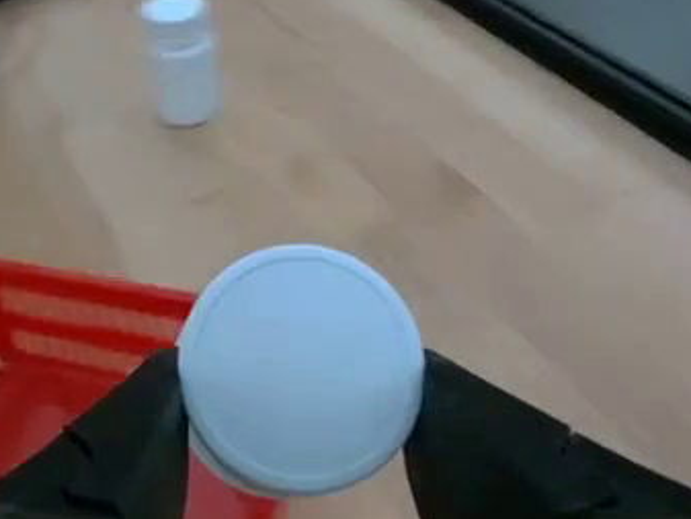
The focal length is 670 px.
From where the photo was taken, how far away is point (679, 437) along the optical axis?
0.281 metres

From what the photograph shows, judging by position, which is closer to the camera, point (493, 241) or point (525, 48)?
point (493, 241)

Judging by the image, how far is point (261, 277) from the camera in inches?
3.79

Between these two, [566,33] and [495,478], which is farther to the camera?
[566,33]

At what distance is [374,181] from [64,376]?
19.3cm

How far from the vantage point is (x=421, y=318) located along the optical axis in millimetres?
310

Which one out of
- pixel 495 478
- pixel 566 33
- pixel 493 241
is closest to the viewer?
pixel 495 478

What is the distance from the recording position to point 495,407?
0.283 ft

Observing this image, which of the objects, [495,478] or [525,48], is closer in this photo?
[495,478]

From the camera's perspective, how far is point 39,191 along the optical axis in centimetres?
35.0

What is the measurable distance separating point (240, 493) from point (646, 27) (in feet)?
7.323

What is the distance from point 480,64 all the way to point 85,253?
0.283 m

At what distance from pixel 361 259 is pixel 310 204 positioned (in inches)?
1.81

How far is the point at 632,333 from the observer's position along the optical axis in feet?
1.028

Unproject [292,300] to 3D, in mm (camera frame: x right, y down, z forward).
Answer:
(-8, 6, 96)

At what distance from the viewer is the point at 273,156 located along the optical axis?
380mm

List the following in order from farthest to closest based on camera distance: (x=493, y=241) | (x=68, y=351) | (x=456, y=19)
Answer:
(x=456, y=19)
(x=493, y=241)
(x=68, y=351)

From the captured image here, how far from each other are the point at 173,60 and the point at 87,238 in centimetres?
11.5

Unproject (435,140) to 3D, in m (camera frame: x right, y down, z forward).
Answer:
(0.050, -0.069, 0.397)

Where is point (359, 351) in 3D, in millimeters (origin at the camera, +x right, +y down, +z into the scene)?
(2, 13, 95)

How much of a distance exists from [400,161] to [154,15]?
16.0 centimetres

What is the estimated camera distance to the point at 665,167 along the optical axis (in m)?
0.391

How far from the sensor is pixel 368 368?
0.095 m
